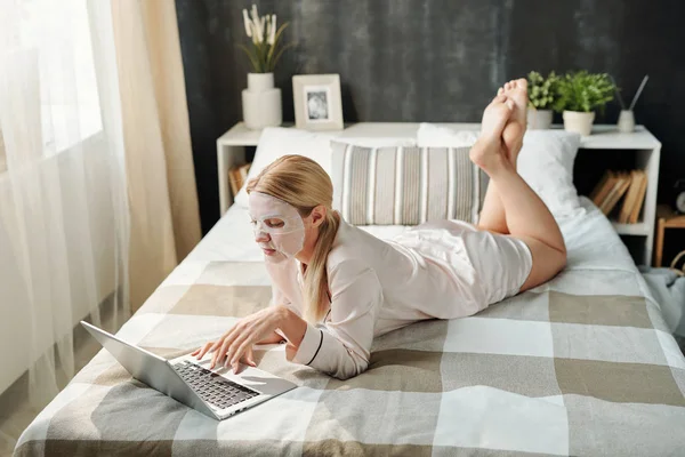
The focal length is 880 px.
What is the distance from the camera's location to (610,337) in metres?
2.14

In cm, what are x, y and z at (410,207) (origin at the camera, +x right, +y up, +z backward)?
(23, 7, -300)

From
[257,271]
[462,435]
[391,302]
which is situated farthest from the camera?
[257,271]

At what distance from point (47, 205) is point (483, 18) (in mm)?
1928

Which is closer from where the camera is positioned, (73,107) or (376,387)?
(376,387)

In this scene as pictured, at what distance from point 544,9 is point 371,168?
3.60 feet

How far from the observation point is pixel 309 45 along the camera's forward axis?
374 cm

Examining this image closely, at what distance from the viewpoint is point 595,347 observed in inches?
82.4

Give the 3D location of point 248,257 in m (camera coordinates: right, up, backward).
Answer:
(-0.30, -0.09, -2.78)

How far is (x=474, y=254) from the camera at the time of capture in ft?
8.07

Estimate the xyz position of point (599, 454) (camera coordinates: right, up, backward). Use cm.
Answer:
(48, -42, -165)

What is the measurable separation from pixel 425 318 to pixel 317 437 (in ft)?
2.12

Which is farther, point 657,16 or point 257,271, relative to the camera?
point 657,16

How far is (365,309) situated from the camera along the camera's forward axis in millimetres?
1990

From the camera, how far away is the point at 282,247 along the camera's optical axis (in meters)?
2.01

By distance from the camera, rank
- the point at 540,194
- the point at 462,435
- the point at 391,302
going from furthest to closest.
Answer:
the point at 540,194 > the point at 391,302 > the point at 462,435

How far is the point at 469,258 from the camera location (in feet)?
8.00

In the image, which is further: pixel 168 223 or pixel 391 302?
pixel 168 223

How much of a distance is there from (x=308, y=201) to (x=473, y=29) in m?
1.90

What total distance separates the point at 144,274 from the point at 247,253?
752 mm

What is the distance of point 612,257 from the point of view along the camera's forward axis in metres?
2.69

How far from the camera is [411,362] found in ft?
6.68

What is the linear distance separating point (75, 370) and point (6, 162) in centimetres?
77
